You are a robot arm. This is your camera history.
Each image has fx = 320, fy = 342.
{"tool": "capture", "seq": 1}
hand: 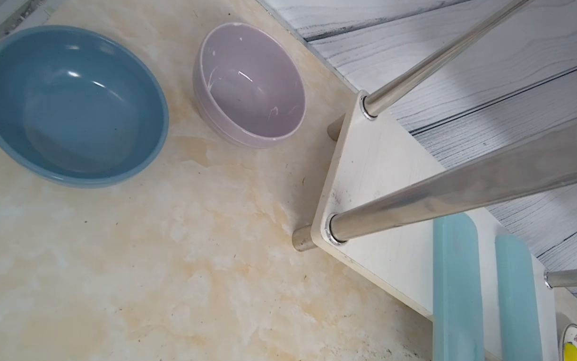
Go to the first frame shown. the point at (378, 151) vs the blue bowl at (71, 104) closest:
the blue bowl at (71, 104)
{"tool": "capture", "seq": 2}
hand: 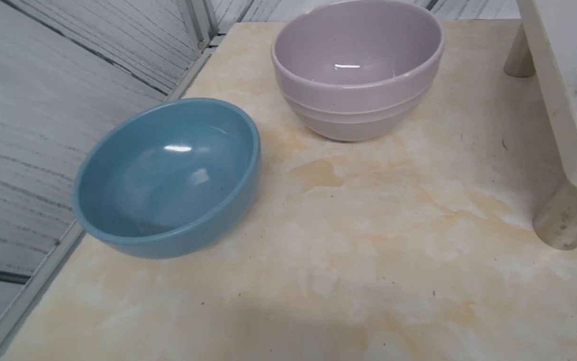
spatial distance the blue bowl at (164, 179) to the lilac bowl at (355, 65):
17.2 cm
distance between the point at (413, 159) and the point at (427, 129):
3.3 cm
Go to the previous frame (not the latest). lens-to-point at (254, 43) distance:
32.7 cm
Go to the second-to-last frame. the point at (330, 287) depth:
36.1 cm
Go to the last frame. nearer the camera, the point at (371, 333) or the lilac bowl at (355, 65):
the point at (371, 333)
